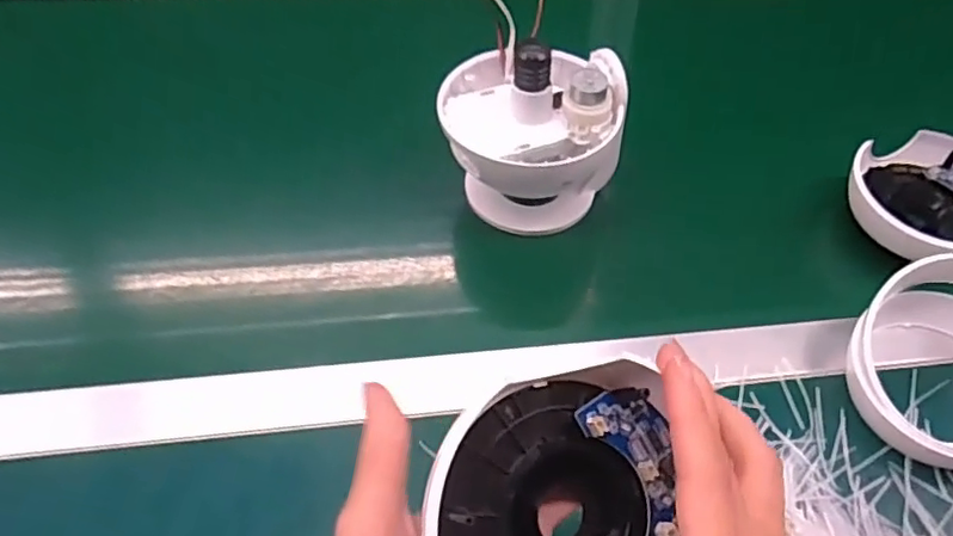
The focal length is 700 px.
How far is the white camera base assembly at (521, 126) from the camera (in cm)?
47.4
